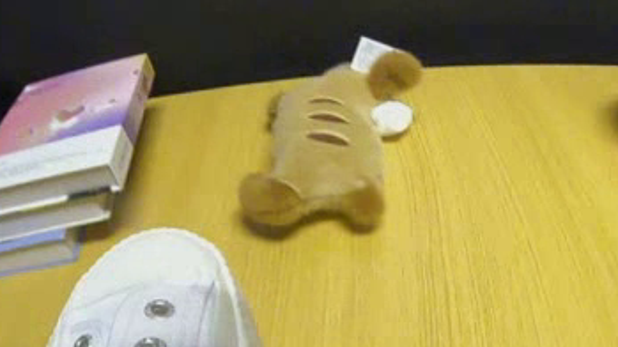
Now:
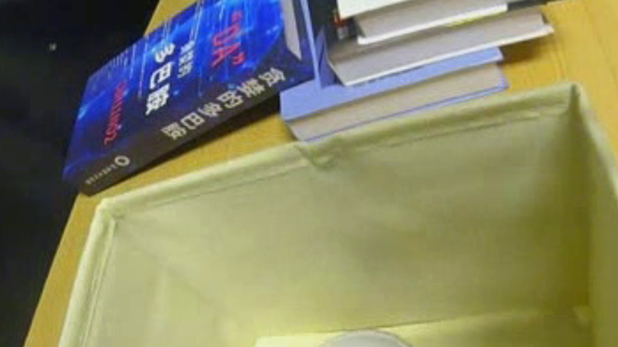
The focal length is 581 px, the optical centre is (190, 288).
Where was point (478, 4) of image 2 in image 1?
[48, 194]
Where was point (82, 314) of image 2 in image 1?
out of view
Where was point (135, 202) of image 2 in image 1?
out of view
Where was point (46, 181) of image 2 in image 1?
out of view
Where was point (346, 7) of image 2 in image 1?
out of view
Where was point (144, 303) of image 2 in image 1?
out of view
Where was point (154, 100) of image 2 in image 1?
out of view
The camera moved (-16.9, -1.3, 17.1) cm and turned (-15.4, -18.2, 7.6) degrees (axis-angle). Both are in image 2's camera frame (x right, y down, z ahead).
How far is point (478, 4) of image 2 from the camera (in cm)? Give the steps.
Same point in image 1: (48, 194)
Lens distortion: too large to triangulate
Depth by eye ≈ 28.5 cm
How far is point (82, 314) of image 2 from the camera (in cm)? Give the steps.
Same point in image 1: out of view, so can't triangulate
Depth by eye ≈ 22.5 cm
